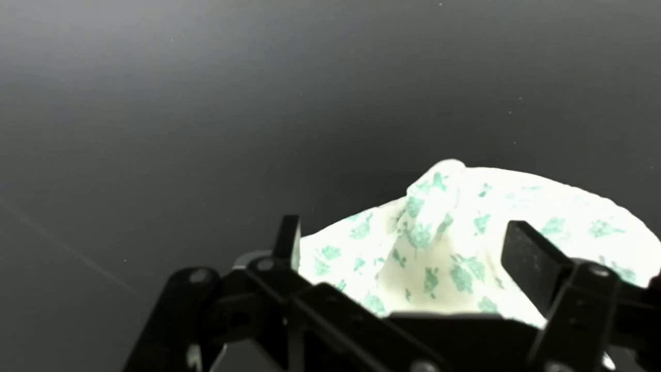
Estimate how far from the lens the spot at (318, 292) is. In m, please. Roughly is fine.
0.09 meters.
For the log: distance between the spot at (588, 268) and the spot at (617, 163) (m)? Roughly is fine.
0.13 meters.
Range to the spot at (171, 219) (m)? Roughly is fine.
0.26 meters.
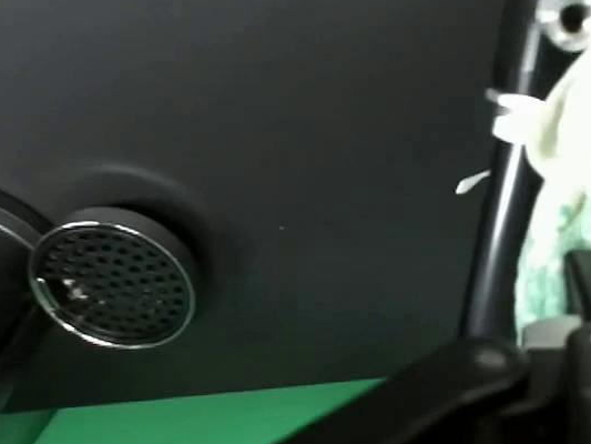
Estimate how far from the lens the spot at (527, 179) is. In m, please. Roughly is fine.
0.25 meters.
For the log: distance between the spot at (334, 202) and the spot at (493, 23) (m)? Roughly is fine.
0.14 meters.
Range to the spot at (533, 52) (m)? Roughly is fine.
0.23 meters.
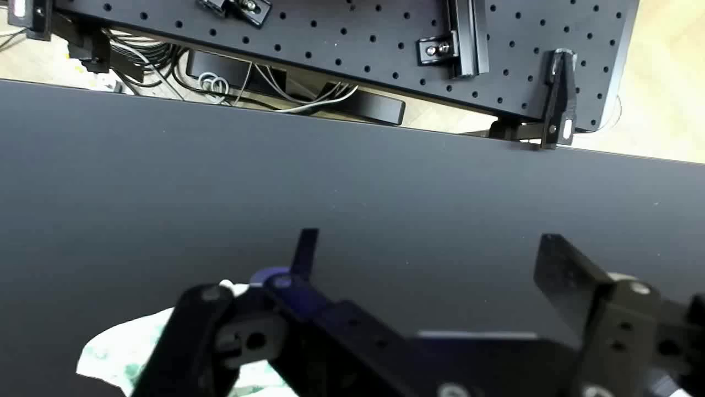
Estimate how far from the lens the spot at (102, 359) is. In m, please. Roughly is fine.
0.41 meters.
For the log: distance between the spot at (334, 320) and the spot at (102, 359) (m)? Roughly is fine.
0.42 meters.
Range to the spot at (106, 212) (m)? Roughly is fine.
0.39 meters.
